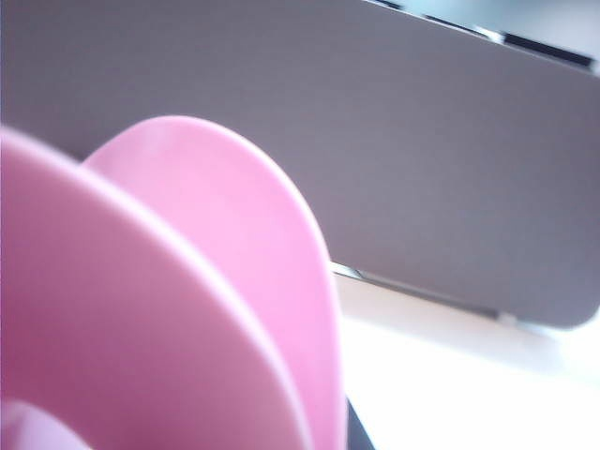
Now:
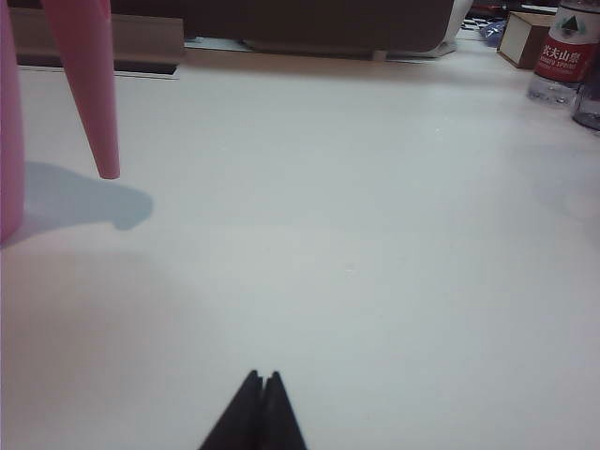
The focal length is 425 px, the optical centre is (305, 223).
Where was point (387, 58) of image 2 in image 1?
[517, 325]
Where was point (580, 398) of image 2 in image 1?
out of view
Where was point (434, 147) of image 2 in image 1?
out of view
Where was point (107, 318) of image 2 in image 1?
out of view
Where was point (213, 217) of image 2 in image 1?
out of view
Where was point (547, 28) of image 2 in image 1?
out of view
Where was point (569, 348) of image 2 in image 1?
out of view
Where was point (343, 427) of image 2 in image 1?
out of view
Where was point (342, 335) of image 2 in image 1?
out of view
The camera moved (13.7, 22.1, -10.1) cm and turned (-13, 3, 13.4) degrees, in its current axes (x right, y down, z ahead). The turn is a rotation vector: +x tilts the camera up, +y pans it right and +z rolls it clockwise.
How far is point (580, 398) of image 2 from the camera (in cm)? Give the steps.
Same point in image 1: out of view, so can't triangulate
Estimated depth ≈ 24.0 cm
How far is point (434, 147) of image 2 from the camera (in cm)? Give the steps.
Same point in image 1: out of view, so can't triangulate
Estimated depth ≈ 48.7 cm
